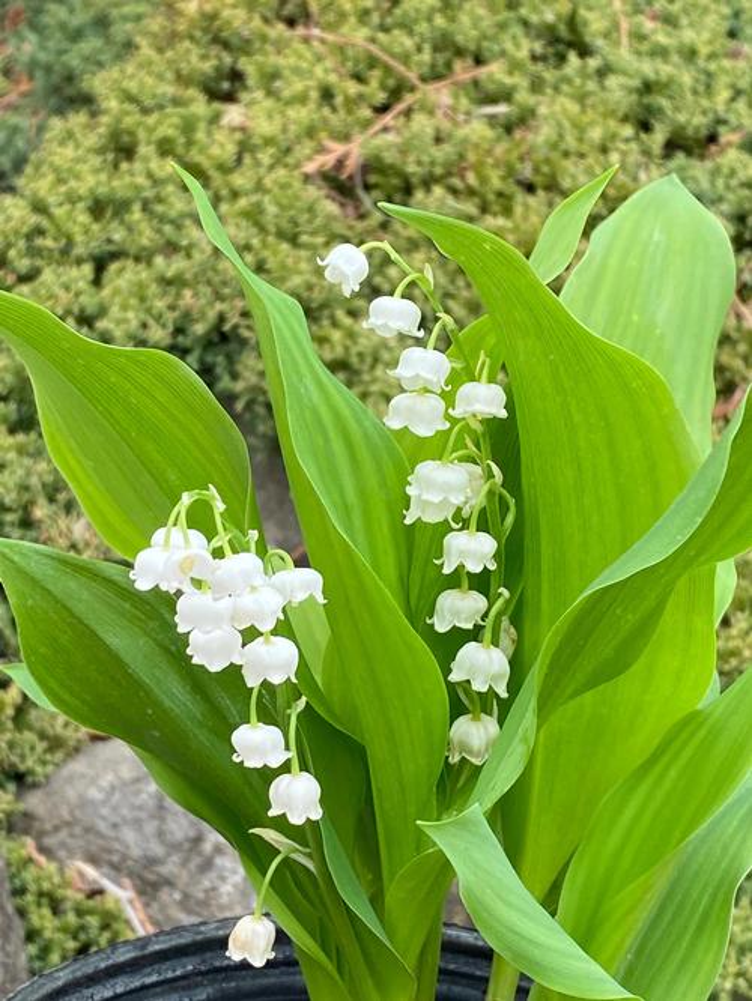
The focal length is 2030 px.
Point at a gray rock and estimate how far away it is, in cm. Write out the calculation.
Position in the image: (136, 837)
Edges: (51, 780), (244, 910)
Span in pixels = √((244 − 51)² + (910 − 780)²) = 233 px
Physical span ≈ 9.5 cm
Distance = focal length × physical span ÷ span in pixels = 2030 × 9.5 ÷ 233 = 82.8 cm
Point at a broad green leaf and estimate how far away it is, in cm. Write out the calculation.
Position in the image: (354, 562)
Edges: (191, 178), (414, 851)
Span in pixels = √((414 − 191)² + (851 − 178)²) = 709 px
Physical span ≈ 16.7 cm
Distance = focal length × physical span ÷ span in pixels = 2030 × 16.7 ÷ 709 = 47.8 cm
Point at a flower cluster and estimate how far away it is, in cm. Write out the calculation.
Position in the image: (450, 486)
Edges: (391, 247), (486, 756)
Span in pixels = √((486 − 391)² + (756 − 247)²) = 518 px
Physical span ≈ 12.0 cm
Distance = focal length × physical span ÷ span in pixels = 2030 × 12.0 ÷ 518 = 47.0 cm
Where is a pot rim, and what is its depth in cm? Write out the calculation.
Position in the image: (206, 950)
Edges: (8, 1000), (482, 941)
Span in pixels = √((482 − 8)² + (1000 − 941)²) = 478 px
Physical span ≈ 13.8 cm
Distance = focal length × physical span ÷ span in pixels = 2030 × 13.8 ÷ 478 = 58.6 cm
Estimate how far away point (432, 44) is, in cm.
104.8
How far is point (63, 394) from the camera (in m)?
0.487
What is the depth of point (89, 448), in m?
0.497
